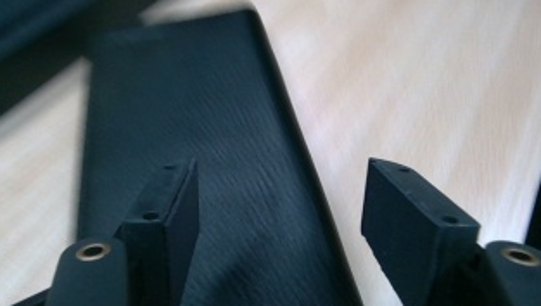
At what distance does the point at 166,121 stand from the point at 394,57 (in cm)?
12.9

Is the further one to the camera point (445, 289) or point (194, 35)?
point (194, 35)

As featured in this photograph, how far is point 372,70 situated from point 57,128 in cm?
16.5

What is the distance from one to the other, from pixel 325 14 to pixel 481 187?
0.137 m

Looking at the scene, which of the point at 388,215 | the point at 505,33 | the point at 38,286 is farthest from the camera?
the point at 505,33

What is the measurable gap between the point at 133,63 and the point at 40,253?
0.321ft

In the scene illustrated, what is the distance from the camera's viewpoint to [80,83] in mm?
201

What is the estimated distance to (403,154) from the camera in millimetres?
170

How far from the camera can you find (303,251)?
0.126m

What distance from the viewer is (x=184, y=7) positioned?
246 mm

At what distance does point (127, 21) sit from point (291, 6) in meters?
0.104

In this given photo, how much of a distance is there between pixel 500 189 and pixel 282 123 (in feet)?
0.307

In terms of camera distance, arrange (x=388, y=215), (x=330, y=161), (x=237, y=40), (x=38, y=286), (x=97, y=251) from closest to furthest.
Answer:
(x=97, y=251)
(x=388, y=215)
(x=38, y=286)
(x=330, y=161)
(x=237, y=40)

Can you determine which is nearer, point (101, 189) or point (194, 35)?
point (101, 189)

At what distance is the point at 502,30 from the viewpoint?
0.225 meters

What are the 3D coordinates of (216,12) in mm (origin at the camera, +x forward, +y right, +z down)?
(209, -30, -78)

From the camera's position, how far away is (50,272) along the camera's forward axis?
0.447 feet

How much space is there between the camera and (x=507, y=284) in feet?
0.195

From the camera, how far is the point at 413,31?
22.5 centimetres

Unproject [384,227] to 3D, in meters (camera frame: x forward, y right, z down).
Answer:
(0.092, 0.027, 0.018)

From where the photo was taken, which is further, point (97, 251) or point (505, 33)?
point (505, 33)

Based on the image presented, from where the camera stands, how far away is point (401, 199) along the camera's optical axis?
84 millimetres

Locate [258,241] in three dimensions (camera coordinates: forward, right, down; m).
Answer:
(0.129, -0.004, 0.031)
